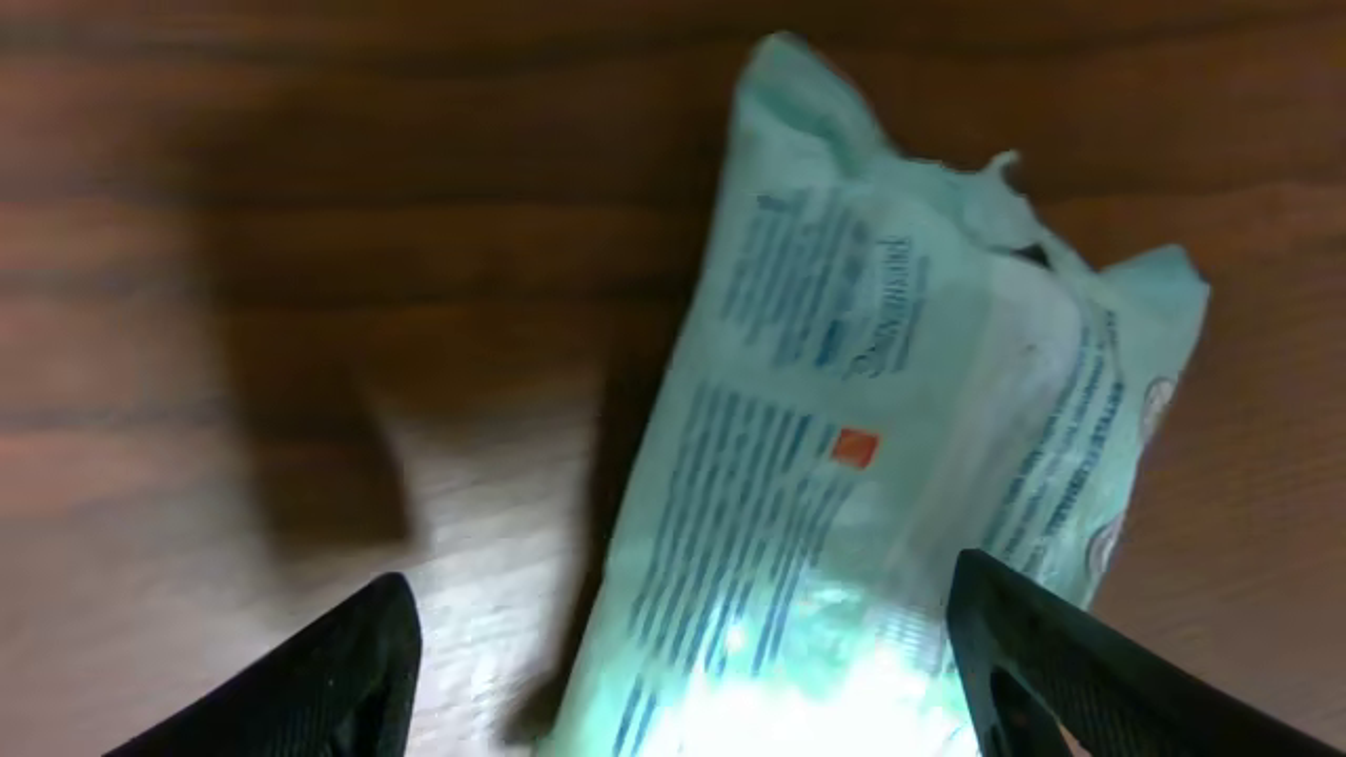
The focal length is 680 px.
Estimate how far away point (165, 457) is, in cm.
9.9
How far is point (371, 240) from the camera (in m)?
0.100
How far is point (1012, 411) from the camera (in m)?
0.102
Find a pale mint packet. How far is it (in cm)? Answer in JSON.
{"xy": [886, 398], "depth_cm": 10.0}
